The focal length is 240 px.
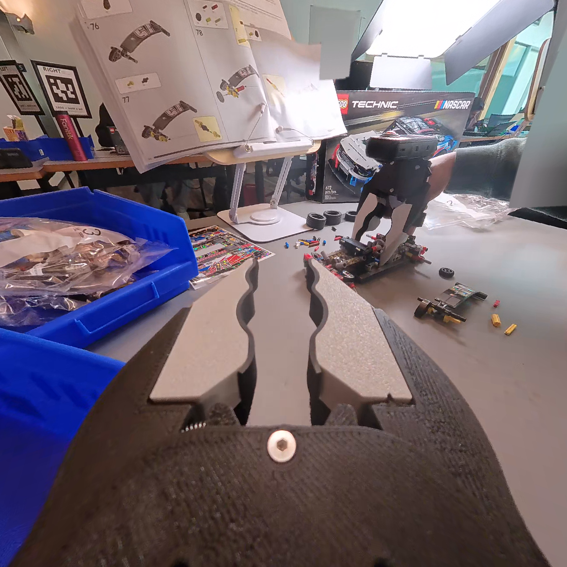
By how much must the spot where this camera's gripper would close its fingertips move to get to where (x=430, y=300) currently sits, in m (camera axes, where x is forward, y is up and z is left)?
(0.180, -0.038, -0.206)

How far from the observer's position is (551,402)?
21.4 cm

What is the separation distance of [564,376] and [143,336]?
1.454 ft

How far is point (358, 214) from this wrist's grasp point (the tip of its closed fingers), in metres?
0.30

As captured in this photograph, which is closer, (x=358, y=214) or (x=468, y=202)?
(x=358, y=214)

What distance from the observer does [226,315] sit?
0.297 feet

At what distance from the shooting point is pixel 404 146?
290mm

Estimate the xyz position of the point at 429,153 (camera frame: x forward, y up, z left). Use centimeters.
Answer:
(33.1, 18.1, -20.4)

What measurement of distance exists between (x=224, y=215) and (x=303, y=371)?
469mm

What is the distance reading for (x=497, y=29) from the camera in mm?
493

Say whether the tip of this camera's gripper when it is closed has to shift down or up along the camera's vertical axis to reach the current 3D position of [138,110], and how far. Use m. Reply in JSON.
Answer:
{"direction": "up", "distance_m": 0.224}

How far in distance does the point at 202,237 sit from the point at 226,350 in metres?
0.46

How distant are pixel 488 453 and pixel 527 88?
6.83m

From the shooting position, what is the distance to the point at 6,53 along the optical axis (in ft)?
10.33

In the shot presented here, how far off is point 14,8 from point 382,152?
20.500 feet

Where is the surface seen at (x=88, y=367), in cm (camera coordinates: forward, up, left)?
(12.8, -4.5, 10.5)

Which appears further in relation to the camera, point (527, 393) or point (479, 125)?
point (479, 125)

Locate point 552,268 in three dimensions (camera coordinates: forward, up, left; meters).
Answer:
(0.405, 0.025, -0.457)

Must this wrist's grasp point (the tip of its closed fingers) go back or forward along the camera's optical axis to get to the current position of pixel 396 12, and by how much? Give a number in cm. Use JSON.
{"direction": "forward", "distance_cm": 33.1}

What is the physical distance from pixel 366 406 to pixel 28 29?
602.3 centimetres

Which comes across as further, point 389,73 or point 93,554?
point 389,73

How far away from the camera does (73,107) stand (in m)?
1.80

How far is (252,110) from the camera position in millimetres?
409

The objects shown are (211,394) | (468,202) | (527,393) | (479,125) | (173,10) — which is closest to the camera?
(211,394)

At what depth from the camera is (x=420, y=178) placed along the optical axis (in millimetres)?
336

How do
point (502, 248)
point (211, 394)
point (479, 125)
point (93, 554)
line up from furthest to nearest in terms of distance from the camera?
point (479, 125) → point (502, 248) → point (211, 394) → point (93, 554)

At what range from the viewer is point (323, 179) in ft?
2.18
